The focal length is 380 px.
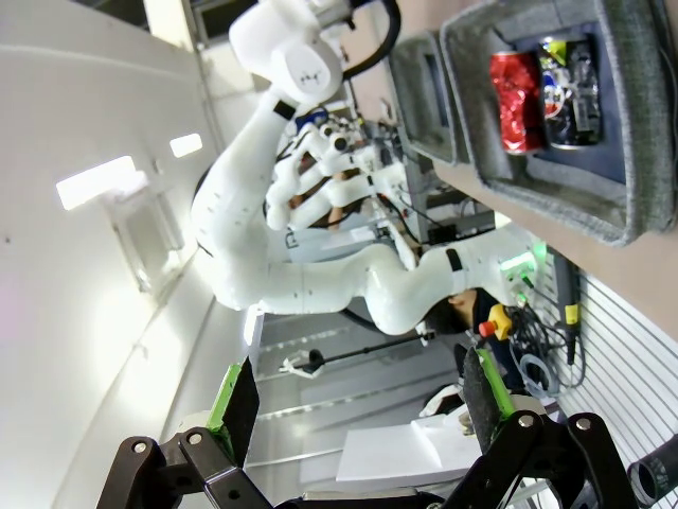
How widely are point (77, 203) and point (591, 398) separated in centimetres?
245.8

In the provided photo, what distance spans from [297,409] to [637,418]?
12.763ft

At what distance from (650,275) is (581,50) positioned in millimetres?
220

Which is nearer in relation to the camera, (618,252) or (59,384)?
(618,252)

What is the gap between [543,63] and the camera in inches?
11.71

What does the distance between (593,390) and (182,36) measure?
18.787ft

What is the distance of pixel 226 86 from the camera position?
16.236 ft

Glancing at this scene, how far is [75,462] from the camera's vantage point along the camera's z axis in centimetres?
135.0

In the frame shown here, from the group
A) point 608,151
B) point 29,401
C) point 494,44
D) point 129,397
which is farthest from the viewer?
point 129,397

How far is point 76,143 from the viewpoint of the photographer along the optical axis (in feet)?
6.399

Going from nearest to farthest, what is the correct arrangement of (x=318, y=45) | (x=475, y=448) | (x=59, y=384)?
1. (x=318, y=45)
2. (x=475, y=448)
3. (x=59, y=384)

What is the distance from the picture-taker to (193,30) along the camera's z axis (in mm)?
4541

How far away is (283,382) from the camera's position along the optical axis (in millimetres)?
4392

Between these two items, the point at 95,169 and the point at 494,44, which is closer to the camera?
the point at 494,44

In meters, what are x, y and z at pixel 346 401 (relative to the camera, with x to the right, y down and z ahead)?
(0.119, 1.486, 4.022)

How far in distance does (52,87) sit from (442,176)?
7.559 feet

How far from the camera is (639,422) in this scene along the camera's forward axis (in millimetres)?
480

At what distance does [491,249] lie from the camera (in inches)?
31.91

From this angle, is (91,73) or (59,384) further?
(91,73)

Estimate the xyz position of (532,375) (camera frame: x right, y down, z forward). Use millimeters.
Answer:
(510, 291, 892)

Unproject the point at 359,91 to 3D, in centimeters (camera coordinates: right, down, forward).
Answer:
(13.6, -98.2, 207.2)

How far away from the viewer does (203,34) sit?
4684 mm

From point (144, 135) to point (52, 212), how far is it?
58.65 inches
